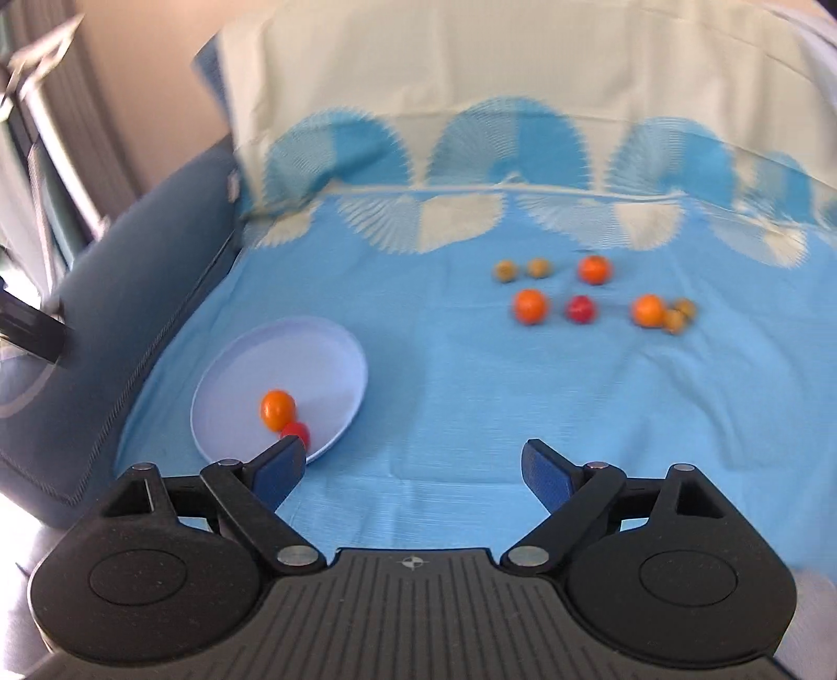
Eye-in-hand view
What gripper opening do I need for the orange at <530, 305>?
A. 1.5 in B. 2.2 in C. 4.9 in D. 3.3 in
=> A. 1.5 in
